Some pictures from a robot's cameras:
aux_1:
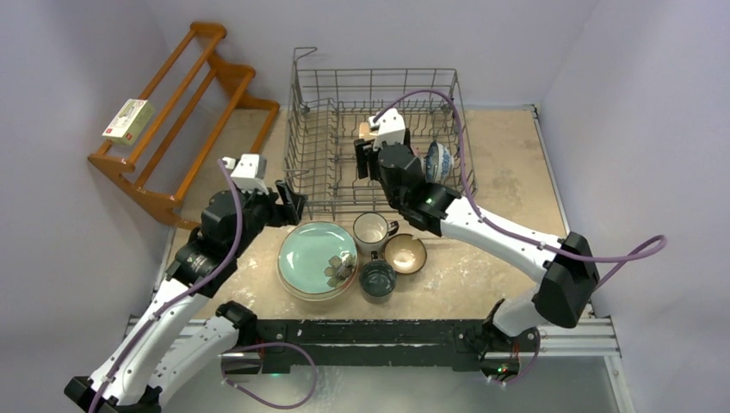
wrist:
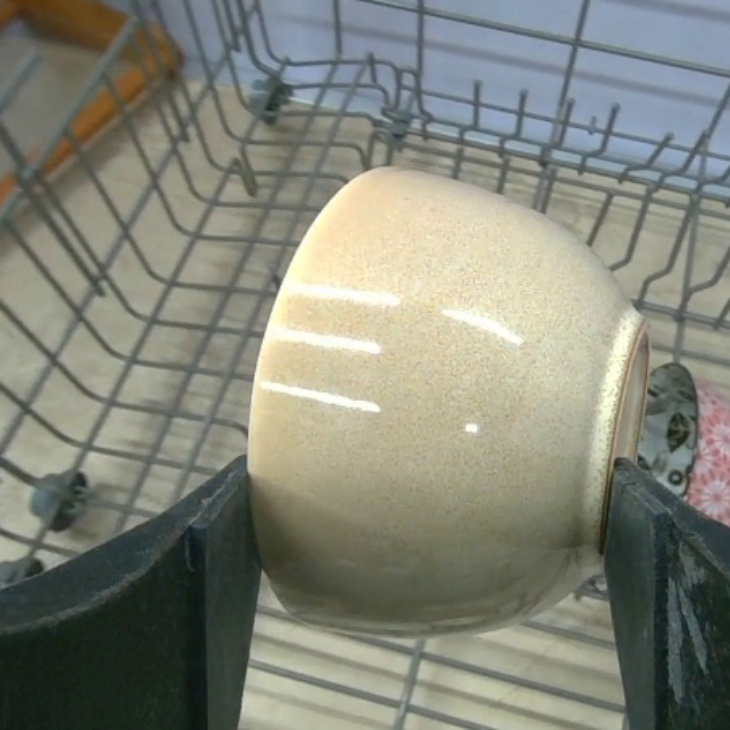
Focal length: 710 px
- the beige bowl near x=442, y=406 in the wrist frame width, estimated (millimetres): 68
